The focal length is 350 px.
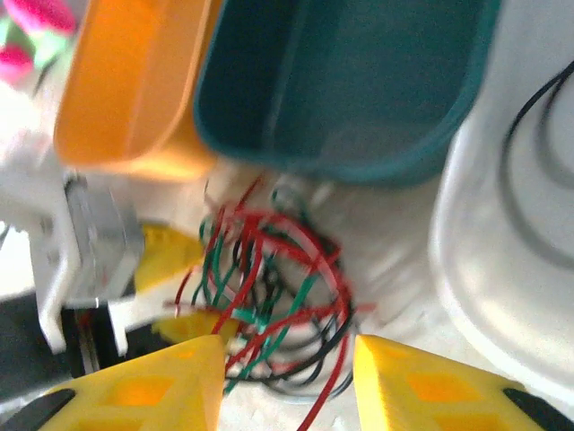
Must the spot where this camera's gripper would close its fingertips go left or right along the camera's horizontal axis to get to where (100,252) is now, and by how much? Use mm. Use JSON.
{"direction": "left", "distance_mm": 82}

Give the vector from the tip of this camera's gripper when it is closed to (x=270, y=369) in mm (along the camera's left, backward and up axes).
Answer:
(11, -133, -61)

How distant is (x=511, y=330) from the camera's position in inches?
6.66

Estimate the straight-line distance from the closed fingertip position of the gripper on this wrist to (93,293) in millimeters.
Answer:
118

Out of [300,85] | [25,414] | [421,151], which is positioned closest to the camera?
[25,414]

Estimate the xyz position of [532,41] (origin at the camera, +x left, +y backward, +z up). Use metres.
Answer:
(-0.133, -0.190, 0.097)

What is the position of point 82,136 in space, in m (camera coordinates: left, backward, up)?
(0.186, -0.317, 0.075)

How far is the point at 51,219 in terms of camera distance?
0.502 feet

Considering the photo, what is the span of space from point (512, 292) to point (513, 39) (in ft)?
0.437

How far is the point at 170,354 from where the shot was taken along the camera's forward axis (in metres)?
0.078

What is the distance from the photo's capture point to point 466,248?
7.37 inches

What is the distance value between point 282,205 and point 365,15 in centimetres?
14.7

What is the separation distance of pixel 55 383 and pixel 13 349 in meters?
0.028

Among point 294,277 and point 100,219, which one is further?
point 294,277

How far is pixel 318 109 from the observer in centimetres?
25.1

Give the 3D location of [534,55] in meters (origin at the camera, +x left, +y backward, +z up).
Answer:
(-0.134, -0.189, 0.089)

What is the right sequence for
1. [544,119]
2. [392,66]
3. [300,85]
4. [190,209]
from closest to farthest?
[544,119] < [392,66] < [300,85] < [190,209]

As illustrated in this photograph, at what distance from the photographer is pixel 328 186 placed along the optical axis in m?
0.237

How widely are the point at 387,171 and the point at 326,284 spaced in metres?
0.091

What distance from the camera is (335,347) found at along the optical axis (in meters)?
0.207

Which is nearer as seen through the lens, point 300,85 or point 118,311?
point 300,85

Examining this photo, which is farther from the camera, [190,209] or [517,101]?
[190,209]

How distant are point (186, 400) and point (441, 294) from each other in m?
0.162

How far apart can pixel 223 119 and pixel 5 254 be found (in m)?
0.360

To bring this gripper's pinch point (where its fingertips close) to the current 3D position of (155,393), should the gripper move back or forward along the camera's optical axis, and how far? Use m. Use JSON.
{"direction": "back", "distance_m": 0.022}

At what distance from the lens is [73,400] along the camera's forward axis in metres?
0.061

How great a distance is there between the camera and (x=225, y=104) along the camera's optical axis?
0.239m
